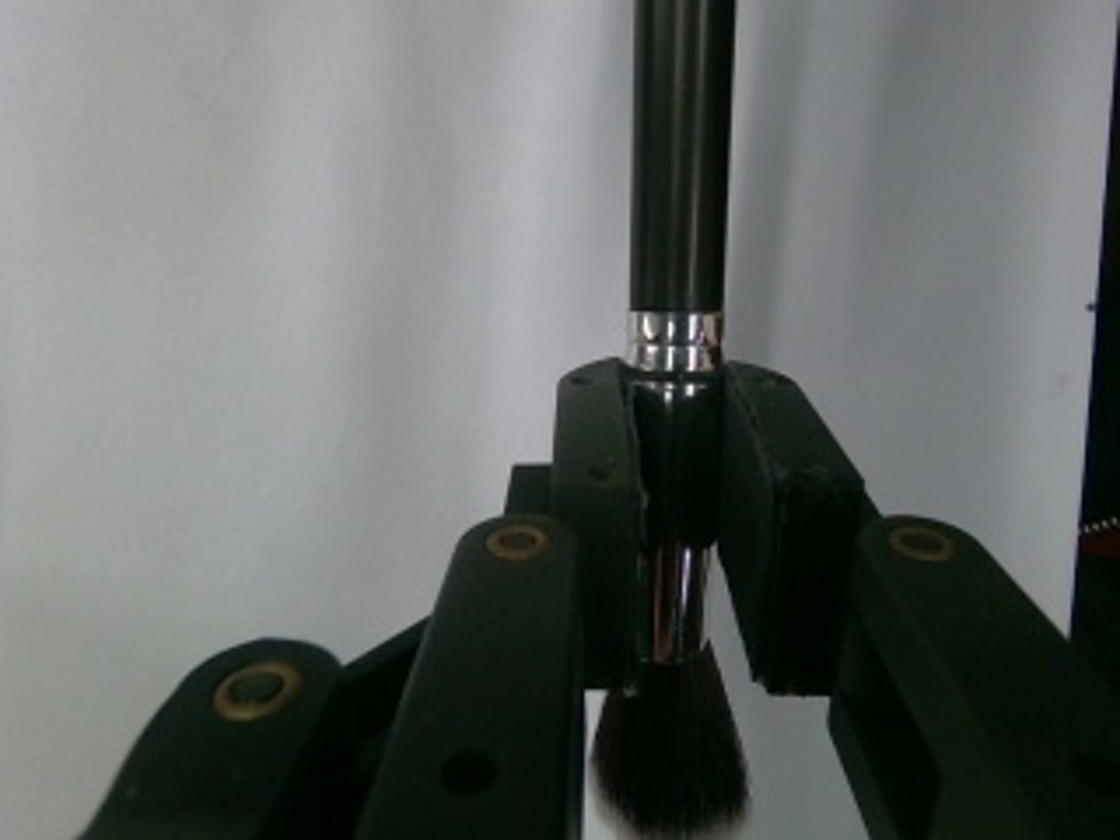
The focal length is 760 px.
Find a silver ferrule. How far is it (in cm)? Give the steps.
Location: (673, 341)
Opposite edges: (628, 343), (719, 343)
Size in pixels = 719 - 628 = 91 px
Real size ≈ 1.0 cm
Distance = focal length · real size / size in pixels = 760 · 1.0 / 91 = 8.4 cm
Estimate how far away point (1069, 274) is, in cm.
19.0
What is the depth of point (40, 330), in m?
0.190
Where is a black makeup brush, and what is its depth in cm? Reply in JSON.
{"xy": [670, 754], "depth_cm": 9.2}
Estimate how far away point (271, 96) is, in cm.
19.0
